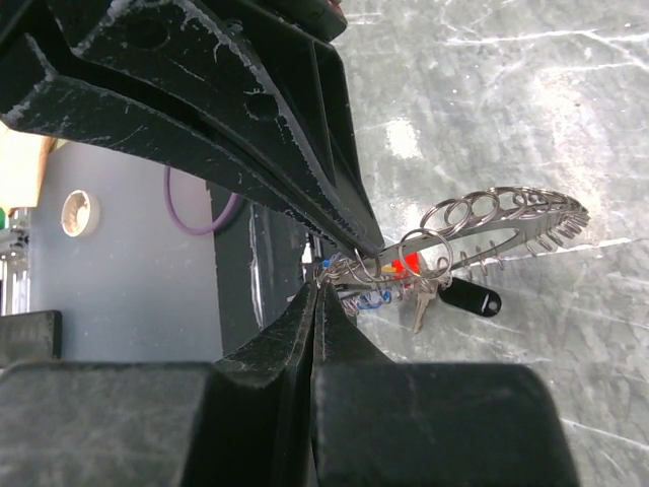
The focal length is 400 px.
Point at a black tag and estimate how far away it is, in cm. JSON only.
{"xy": [469, 299], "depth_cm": 30.9}
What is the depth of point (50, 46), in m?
0.076
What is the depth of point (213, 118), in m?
0.101
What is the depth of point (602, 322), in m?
0.275
